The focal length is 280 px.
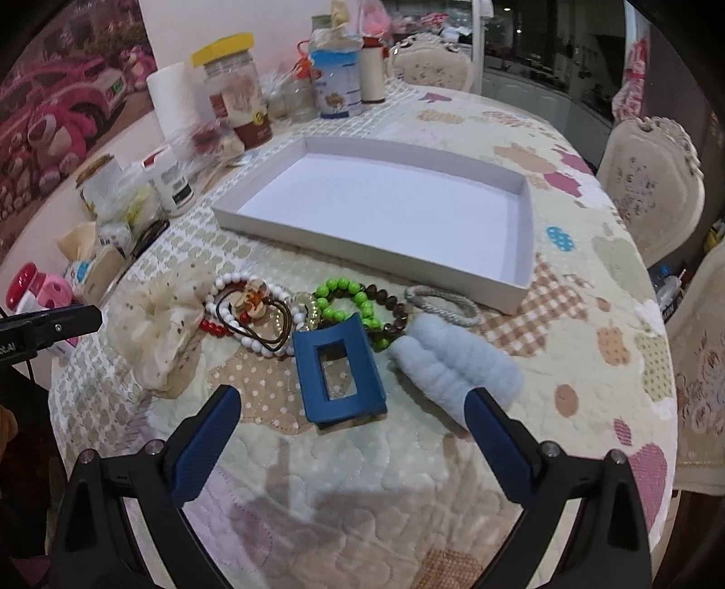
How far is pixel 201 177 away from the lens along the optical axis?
0.389 meters

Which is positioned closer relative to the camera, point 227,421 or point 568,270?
point 227,421

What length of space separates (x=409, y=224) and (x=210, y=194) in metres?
0.310

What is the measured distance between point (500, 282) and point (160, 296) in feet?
0.962

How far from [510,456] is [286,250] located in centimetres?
25.4

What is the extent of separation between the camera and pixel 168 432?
172 millimetres

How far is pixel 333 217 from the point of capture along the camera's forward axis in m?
0.288

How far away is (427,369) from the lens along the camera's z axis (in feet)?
0.513

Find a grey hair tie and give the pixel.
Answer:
[444,304]

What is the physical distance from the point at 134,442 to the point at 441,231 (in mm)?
354

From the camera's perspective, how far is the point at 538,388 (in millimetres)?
167

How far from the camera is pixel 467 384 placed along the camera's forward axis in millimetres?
145

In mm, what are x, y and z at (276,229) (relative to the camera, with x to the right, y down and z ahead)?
(-71, -77, 251)

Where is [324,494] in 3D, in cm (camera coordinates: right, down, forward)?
(-1.6, 11.6, 14.6)

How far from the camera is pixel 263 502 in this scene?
0.143 meters

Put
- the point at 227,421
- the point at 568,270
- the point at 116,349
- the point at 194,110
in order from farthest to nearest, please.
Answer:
the point at 194,110 > the point at 568,270 > the point at 116,349 > the point at 227,421

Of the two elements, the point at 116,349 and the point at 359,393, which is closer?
the point at 359,393

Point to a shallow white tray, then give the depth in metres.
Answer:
(385, 200), 0.298 metres

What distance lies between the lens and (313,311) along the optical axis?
0.199 meters
